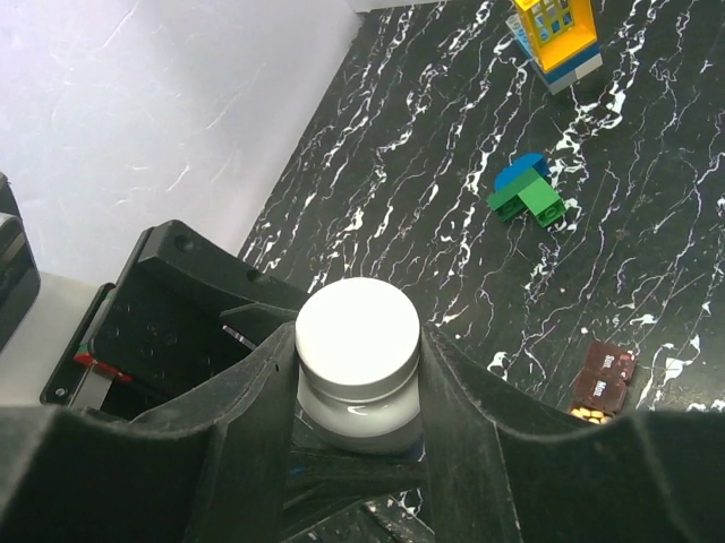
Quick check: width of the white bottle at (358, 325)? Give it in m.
about 0.034 m

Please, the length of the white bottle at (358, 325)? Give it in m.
about 0.059 m

